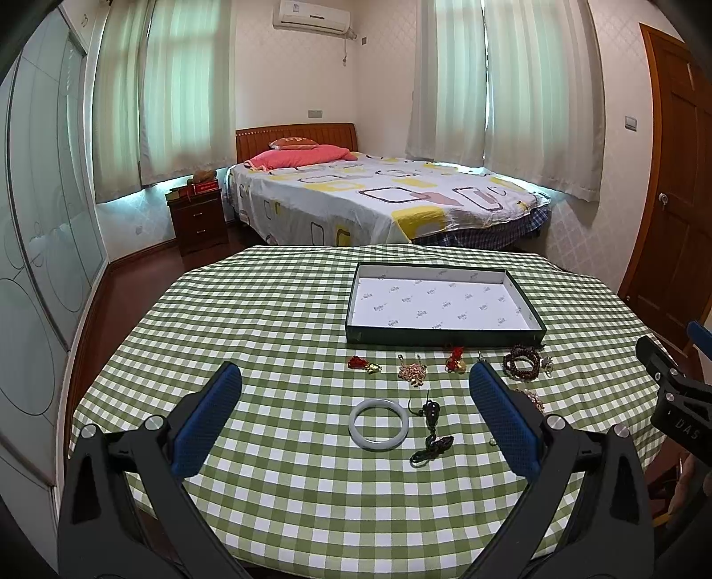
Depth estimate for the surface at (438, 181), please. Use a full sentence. In this image, the depth of the surface at (438, 181) is roughly 51.9 inches.
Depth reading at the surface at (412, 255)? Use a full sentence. Along the camera's viewing axis, the surface at (412, 255) is 27.5 inches out.
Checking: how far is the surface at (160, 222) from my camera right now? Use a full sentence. From the lens, the surface at (160, 222) is about 77.9 inches away.
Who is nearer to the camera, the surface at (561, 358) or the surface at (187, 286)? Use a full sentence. Between the surface at (561, 358) and the surface at (187, 286), the one more in the foreground is the surface at (561, 358).
